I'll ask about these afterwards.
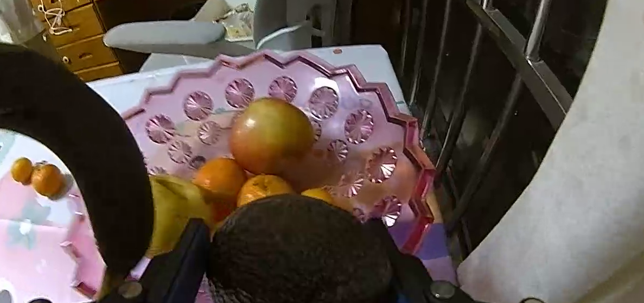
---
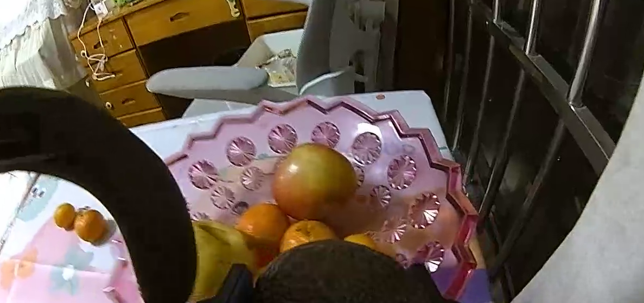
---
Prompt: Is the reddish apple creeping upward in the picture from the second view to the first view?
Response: Yes.

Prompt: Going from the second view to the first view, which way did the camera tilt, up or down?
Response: Down.

